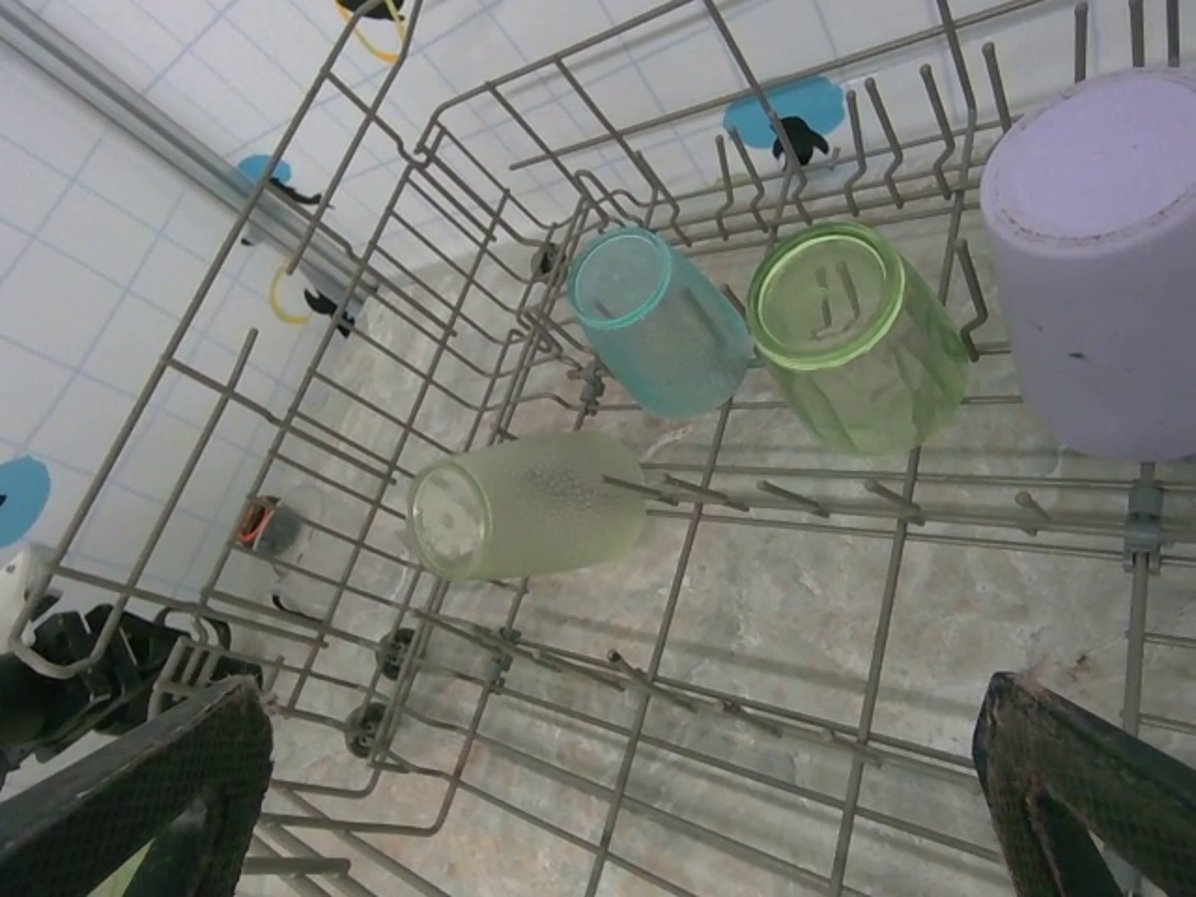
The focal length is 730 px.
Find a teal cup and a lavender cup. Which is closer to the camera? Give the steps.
Teal cup: pixel (654, 327), depth: about 34.6 cm
Lavender cup: pixel (1094, 262), depth: about 19.5 cm
Depths: 19.5 < 34.6
Closer: lavender cup
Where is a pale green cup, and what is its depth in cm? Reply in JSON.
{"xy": [533, 505], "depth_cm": 35.3}
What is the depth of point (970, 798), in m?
0.294
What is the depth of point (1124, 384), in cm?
23.6
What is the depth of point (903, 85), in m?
0.474
